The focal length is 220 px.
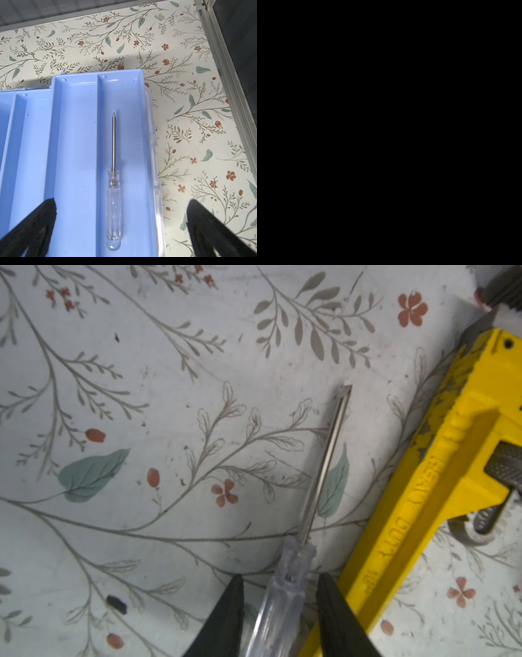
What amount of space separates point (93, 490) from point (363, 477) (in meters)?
0.126

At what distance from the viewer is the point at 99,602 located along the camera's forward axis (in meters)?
0.107

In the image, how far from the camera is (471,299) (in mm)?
102

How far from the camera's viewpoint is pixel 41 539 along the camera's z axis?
107 millimetres

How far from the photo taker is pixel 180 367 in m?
0.106

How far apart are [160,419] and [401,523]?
11.6cm

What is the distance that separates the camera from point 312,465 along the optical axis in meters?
0.104

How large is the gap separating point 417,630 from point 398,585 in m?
0.041

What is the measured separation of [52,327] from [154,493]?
0.271 feet

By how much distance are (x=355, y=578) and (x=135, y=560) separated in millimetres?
99

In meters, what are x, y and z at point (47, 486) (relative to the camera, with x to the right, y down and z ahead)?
(-0.095, 0.010, 0.107)

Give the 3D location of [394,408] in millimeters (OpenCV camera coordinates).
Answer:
(66, -24, 103)

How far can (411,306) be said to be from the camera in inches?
4.04

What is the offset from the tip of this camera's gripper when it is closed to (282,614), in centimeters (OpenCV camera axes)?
(0.1, 0.9, -0.2)

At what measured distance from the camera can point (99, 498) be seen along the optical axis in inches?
4.20

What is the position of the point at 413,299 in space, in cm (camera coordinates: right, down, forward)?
(7.6, -7.5, 10.3)

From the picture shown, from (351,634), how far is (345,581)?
0.040m

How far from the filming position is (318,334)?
10.4 centimetres

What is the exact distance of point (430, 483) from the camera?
8.7cm

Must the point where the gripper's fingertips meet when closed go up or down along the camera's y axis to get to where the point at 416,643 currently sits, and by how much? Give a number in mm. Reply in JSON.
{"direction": "down", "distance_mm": 35}

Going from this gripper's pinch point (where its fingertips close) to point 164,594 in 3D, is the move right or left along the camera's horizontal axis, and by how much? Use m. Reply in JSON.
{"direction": "left", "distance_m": 0.052}

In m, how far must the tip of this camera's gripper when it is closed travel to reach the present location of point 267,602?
0.008
